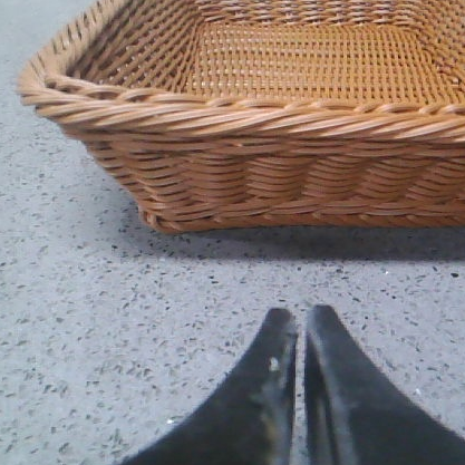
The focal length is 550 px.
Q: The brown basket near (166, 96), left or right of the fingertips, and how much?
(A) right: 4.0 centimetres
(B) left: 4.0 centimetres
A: B
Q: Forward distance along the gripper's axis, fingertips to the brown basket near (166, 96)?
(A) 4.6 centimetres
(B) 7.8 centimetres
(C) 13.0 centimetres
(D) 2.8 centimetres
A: B
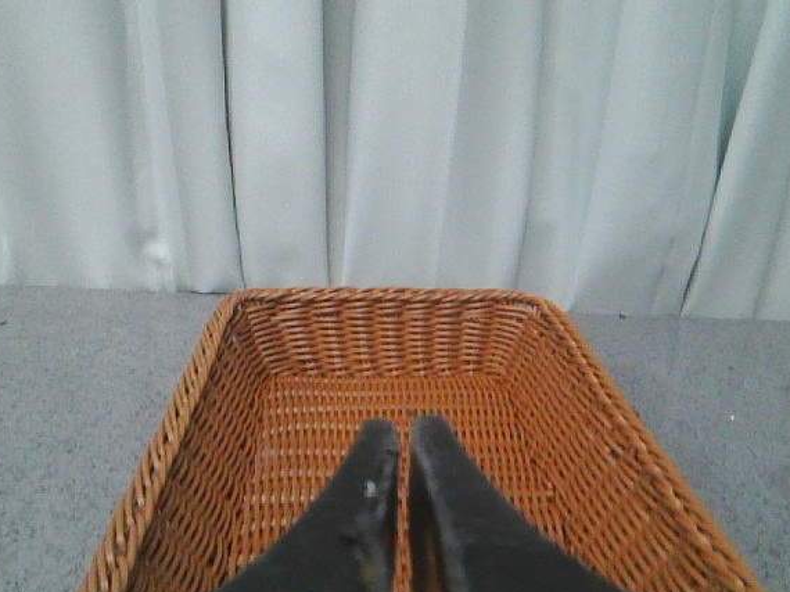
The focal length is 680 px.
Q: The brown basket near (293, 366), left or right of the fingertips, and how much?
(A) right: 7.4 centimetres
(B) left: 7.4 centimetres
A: B
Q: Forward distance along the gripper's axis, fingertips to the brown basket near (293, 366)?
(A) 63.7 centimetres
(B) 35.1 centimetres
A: B
